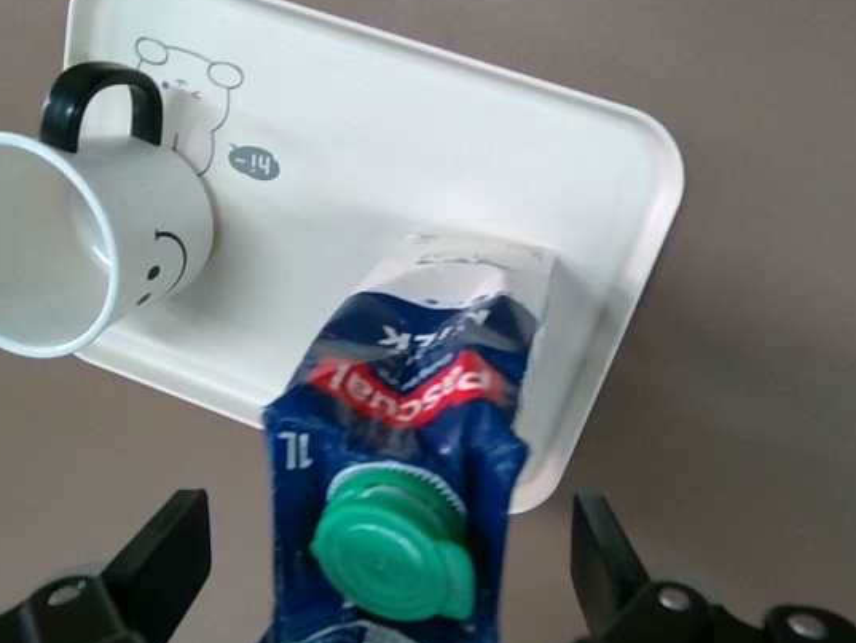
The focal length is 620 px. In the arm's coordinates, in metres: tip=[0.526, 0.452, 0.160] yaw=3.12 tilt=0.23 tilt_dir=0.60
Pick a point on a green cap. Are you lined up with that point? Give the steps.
Green cap: at (397, 548)
Spot straight below the gripper: (396, 509)
Gap right in the picture ≈ 0.010 m
Gap up in the picture ≈ 0.017 m, ignoring height (the point only appears below the landing spot because of the viewpoint)
Picture right, in the arm's axes = (cos(yaw), sin(yaw)) = (cos(3.12), sin(3.12)) = (-1.000, 0.022)
Picture up, in the arm's axes = (-sin(yaw), cos(yaw)) = (-0.022, -1.000)
Move = gap right × picture right + gap up × picture up = 0.010 × (-1.000, 0.022) + 0.017 × (-0.022, -1.000) = (-0.010, -0.017) m
Goal = tip + move = (0.526, 0.452) + (-0.010, -0.017) = (0.516, 0.435) m
Length of the move = √((-0.010)² + (-0.017)²) = 0.01972 m
Lined up (within 0.02 m)? 0.01972 < 0.02, so yes
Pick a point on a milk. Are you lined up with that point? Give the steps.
Milk: at (400, 409)
Spot straight below the gripper: (396, 509)
Gap right in the picture ≈ 0.002 m
Gap up in the picture ≈ 0.029 m
Picture right, in the arm's axes = (cos(yaw), sin(yaw)) = (cos(3.12), sin(3.12)) = (-1.000, 0.022)
Picture up, in the arm's axes = (-sin(yaw), cos(yaw)) = (-0.022, -1.000)
Move = gap right × picture right + gap up × picture up = 0.002 × (-1.000, 0.022) + 0.029 × (-0.022, -1.000) = (-0.003, -0.029) m
Goal = tip + move = (0.526, 0.452) + (-0.003, -0.029) = (0.523, 0.423) m
Length of the move = √((-0.003)² + (-0.029)²) = 0.029 m
Lined up (within 0.02 m)? 0.029 ≥ 0.02, so no
